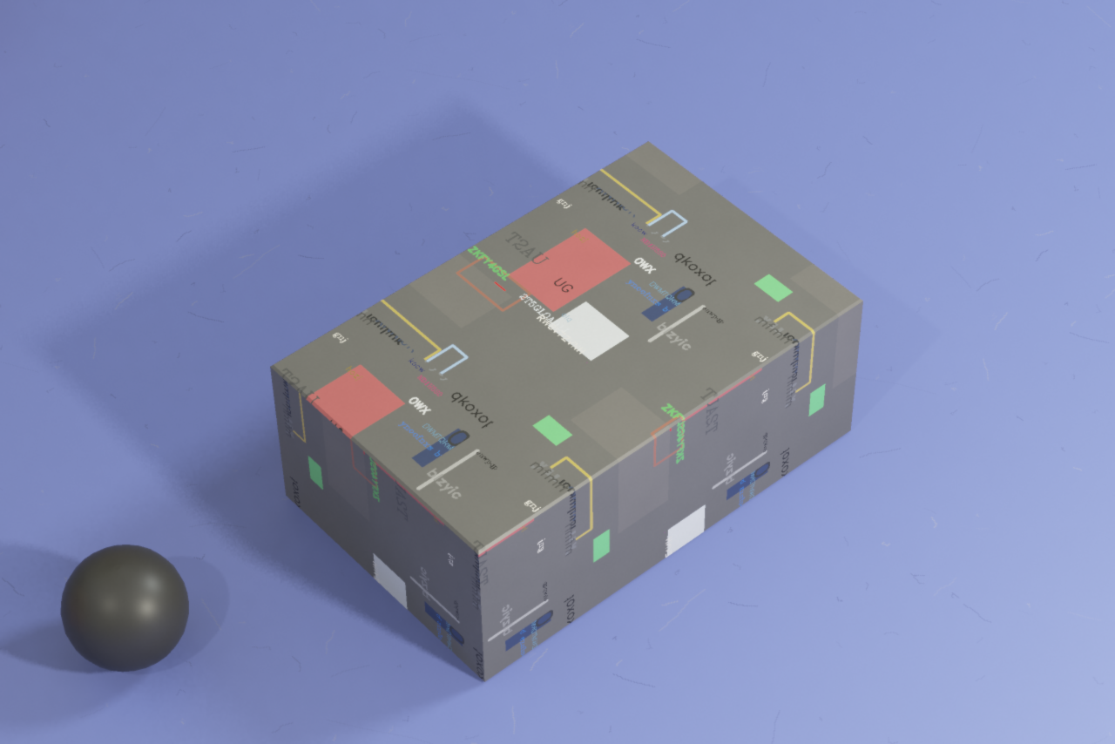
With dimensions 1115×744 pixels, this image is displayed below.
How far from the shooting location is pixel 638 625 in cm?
89.5

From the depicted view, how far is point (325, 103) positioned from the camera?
3.517 feet

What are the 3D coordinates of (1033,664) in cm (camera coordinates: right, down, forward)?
(15.0, 9.2, 88.2)

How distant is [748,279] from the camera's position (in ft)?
2.992

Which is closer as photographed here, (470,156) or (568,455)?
(568,455)

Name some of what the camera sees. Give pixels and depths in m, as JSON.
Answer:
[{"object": "box", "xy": [566, 403], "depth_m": 0.875}]

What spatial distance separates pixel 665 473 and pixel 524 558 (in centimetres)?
5.8

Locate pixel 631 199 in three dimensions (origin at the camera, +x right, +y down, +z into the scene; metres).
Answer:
(0.025, -0.058, 0.939)

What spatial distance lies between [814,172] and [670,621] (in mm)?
221

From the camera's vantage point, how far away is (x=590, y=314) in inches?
35.49

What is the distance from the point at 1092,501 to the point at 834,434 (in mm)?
88

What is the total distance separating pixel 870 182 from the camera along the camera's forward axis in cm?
103.8

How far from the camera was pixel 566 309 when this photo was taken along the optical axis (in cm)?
90.3

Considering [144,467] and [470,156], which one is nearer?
[144,467]

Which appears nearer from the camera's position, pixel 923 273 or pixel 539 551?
pixel 539 551

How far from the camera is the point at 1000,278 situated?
1002 millimetres

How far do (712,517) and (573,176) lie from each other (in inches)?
7.00

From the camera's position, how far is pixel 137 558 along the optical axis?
866 mm
